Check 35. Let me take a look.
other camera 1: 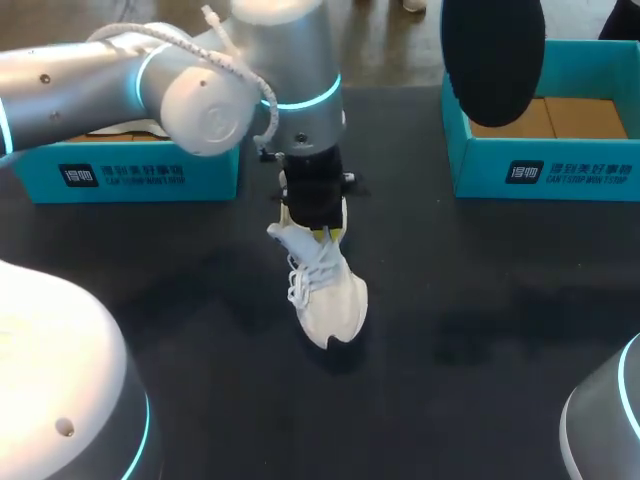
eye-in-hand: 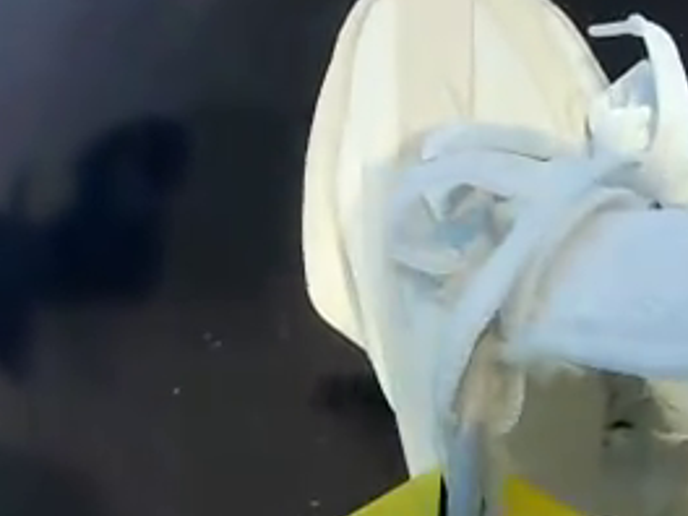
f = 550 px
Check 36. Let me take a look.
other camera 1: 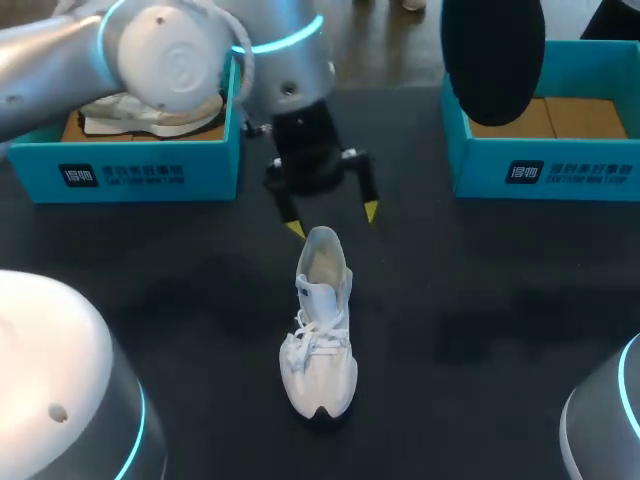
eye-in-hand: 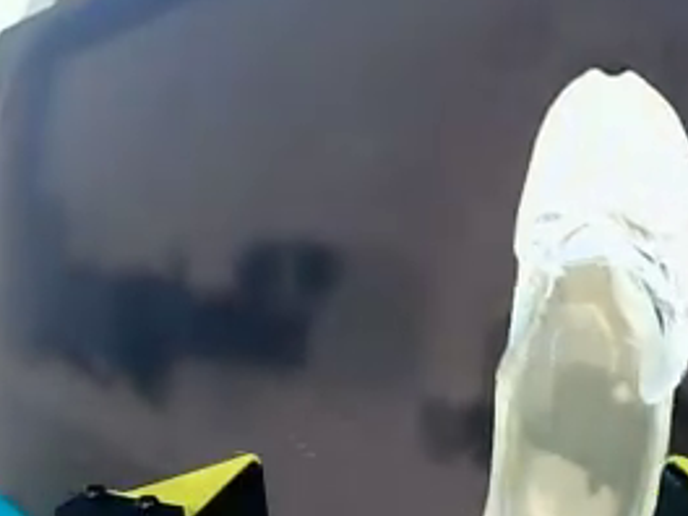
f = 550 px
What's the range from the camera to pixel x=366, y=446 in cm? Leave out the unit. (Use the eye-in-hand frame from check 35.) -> 23.6
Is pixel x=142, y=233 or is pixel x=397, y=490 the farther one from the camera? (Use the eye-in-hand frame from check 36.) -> pixel x=142, y=233
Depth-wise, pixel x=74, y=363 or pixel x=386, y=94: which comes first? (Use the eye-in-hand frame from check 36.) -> pixel x=386, y=94
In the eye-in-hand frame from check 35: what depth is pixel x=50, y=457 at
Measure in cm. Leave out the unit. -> 31.0
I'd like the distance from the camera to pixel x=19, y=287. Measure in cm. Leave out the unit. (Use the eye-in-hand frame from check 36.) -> 54.8
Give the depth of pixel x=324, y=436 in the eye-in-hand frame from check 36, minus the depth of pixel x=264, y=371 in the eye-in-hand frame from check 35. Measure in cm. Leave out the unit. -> 9.7
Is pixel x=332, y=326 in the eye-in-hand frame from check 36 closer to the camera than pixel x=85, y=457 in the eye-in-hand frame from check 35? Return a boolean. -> false
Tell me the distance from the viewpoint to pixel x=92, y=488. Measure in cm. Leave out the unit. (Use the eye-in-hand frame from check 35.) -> 29.5
